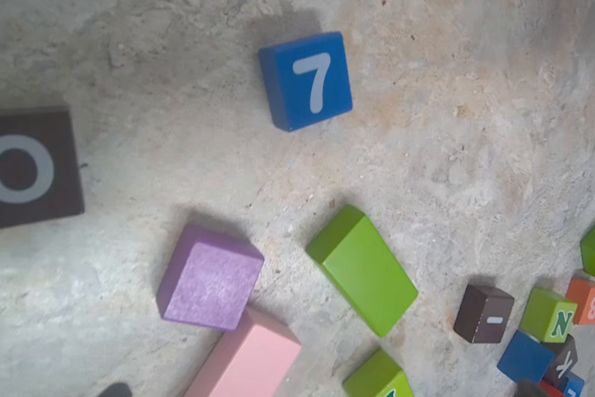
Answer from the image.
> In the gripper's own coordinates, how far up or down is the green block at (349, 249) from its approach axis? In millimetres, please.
Down: 23mm.
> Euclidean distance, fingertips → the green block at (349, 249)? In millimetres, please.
84mm.
